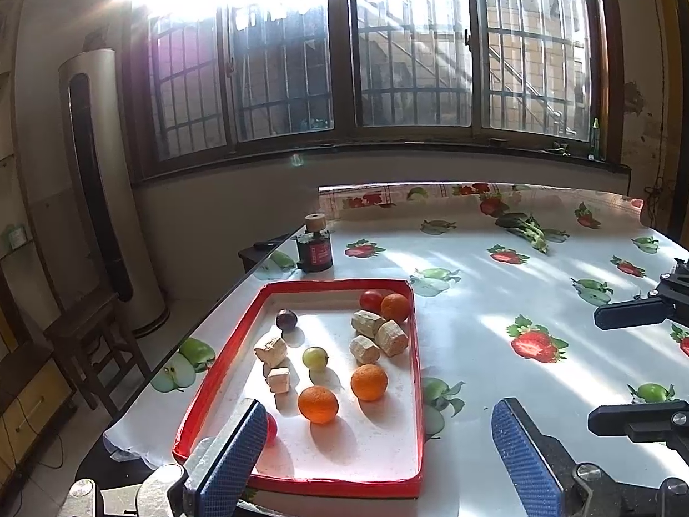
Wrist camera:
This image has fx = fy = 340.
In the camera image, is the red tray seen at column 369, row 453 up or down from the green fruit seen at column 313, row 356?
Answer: Down.
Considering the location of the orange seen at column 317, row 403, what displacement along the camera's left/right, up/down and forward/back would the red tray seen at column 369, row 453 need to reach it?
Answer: 44mm to the left, 40mm up, 13mm forward.
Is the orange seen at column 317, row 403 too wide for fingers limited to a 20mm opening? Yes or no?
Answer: Yes.
